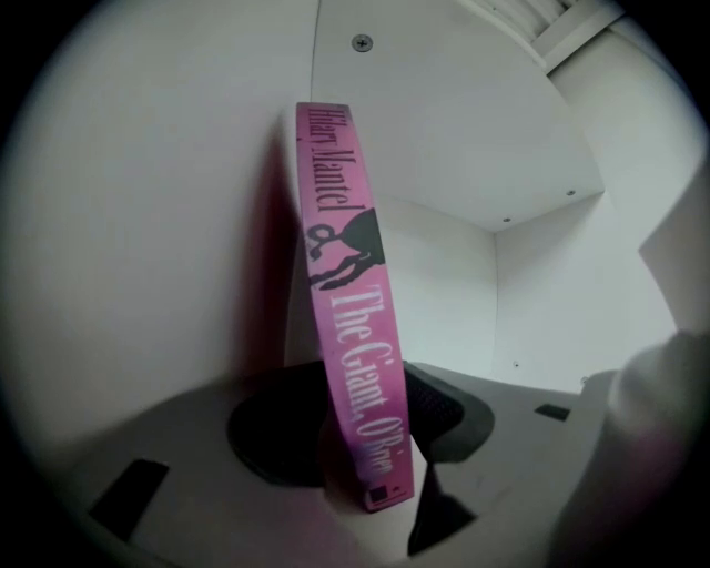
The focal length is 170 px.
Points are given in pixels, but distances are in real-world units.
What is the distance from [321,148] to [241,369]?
118 millimetres

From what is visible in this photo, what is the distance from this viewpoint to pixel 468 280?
0.888 ft

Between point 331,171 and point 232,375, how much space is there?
108 millimetres

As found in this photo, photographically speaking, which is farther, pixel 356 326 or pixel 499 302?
pixel 499 302

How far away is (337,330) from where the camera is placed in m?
0.062

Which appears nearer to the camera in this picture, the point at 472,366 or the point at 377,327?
the point at 377,327

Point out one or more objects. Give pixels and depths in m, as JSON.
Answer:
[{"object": "pink book", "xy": [350, 322], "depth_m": 0.064}]

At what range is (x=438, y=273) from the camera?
0.256 metres

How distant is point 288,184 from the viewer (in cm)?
12.2

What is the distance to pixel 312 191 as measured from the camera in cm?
6.5

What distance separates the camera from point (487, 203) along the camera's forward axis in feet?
0.715

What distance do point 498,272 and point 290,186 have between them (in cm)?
39.3

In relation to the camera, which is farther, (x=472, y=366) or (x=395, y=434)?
(x=472, y=366)

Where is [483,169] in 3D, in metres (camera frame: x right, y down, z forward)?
(0.156, -0.141, 0.155)

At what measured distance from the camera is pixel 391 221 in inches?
9.54

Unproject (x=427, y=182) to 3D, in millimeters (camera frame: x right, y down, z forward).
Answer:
(98, -141, 205)

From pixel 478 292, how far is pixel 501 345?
0.122m

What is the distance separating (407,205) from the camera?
0.827ft
